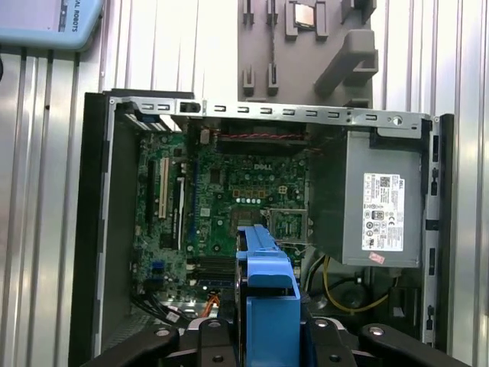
the grey power box at column 367, row 206 width estimate:
137 mm
distance camera to the grey power box at column 367, row 206:
306 mm
the motherboard at column 199, row 193 vs the blue bracket at column 272, row 315 farther:
the motherboard
